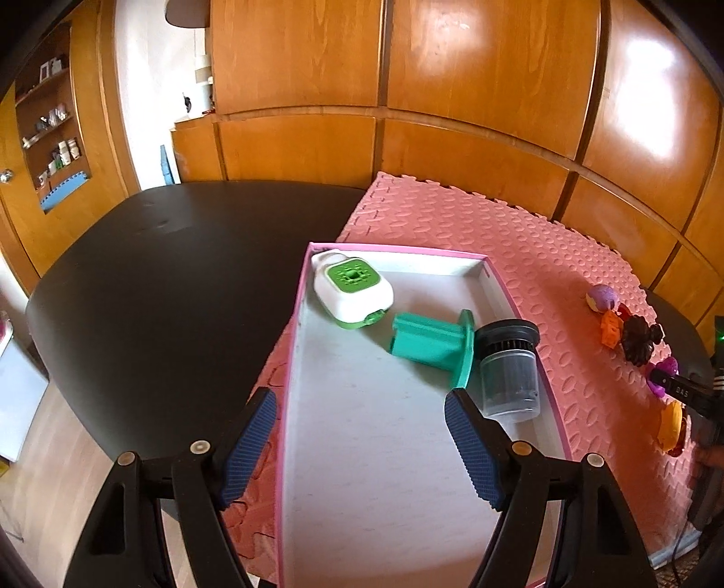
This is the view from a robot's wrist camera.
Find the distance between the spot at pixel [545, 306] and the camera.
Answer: 27.7 cm
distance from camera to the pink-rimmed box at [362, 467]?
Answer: 15.9 cm
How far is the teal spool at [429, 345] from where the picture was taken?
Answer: 19.4 cm
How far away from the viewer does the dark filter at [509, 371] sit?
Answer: 16.5 cm
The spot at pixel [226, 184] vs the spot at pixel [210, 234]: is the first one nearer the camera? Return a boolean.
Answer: False
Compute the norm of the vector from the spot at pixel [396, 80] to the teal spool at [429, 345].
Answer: 45.7 cm
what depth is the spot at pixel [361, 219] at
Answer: 35.6 cm
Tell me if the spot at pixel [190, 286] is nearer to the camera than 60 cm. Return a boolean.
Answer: True
